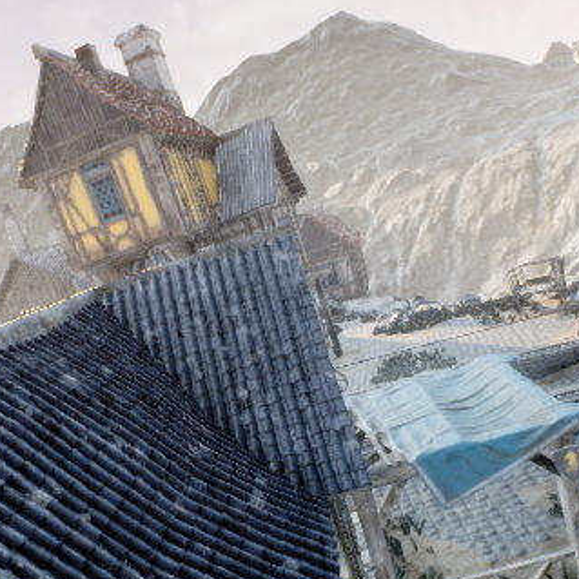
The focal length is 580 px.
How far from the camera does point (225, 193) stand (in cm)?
2255

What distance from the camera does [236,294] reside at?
26.8 ft

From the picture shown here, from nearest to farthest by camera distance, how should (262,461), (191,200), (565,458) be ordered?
(262,461), (565,458), (191,200)

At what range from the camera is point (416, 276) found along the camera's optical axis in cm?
6363

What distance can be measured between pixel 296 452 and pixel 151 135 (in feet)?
44.3

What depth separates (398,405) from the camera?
31.0 feet

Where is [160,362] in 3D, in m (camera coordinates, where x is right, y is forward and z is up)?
(-1.78, 7.88, -1.03)

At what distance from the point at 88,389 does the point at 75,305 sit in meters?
2.25

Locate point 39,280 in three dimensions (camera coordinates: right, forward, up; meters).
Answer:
(-12.87, 29.77, 0.32)

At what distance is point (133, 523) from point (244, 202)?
59.9 ft

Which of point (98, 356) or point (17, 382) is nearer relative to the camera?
point (17, 382)

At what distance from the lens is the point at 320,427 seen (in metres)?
7.02

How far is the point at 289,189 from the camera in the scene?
25.7 metres

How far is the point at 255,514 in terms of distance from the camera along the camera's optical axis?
551 cm

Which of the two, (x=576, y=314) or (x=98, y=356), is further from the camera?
(x=576, y=314)

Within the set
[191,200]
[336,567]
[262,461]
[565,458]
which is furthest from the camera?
[191,200]

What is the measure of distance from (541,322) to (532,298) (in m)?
3.70

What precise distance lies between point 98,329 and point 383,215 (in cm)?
7230

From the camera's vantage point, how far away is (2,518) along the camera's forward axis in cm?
358

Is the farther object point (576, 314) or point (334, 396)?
point (576, 314)

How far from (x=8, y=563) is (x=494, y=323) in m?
22.2

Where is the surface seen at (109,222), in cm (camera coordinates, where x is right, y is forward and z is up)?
(-560, 1841, 197)

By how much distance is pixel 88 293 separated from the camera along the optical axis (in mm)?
8431
